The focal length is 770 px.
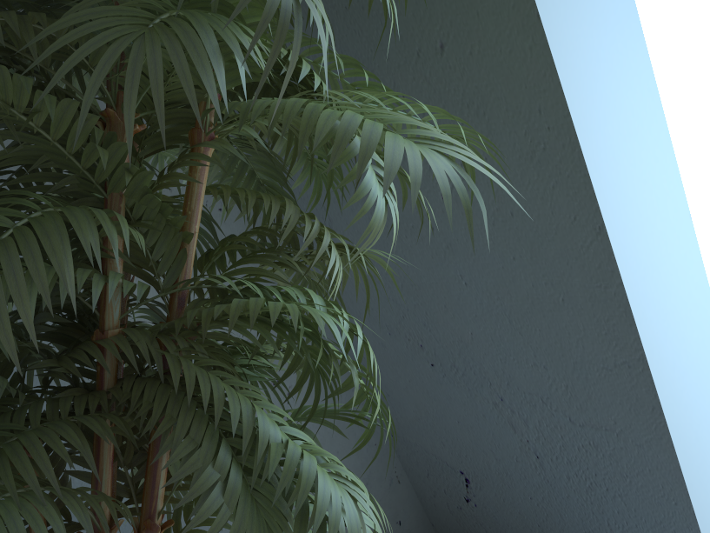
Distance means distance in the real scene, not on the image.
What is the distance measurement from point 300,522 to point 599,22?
1196mm

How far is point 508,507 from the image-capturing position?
2478 mm

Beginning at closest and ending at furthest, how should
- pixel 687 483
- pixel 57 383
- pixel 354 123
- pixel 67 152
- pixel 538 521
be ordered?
pixel 354 123, pixel 67 152, pixel 57 383, pixel 687 483, pixel 538 521

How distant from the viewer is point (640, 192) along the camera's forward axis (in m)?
1.68

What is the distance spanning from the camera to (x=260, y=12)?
86 centimetres

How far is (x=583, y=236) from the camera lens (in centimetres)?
165

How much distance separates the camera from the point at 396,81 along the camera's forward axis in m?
1.76

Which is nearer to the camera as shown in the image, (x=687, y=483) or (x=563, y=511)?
(x=687, y=483)

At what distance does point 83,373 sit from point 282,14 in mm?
669

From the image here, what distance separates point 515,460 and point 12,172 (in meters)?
1.73

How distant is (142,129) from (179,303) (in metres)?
0.22

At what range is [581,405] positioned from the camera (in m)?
1.96

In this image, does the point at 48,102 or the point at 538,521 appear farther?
the point at 538,521

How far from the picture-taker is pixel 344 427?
8.62ft

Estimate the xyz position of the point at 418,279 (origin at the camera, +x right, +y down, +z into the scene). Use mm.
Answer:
(174, 36, 2118)

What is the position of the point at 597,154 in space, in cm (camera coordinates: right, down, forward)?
(49, -23, 157)

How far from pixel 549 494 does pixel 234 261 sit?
1.56 m

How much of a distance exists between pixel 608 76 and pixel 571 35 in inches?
5.8

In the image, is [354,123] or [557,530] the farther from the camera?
[557,530]

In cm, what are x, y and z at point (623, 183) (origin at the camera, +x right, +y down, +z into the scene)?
(56, -18, 164)

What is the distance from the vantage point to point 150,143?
1024 mm

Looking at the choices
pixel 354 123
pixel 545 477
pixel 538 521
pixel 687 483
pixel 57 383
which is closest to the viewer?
pixel 354 123

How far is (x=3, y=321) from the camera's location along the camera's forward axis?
0.66 m
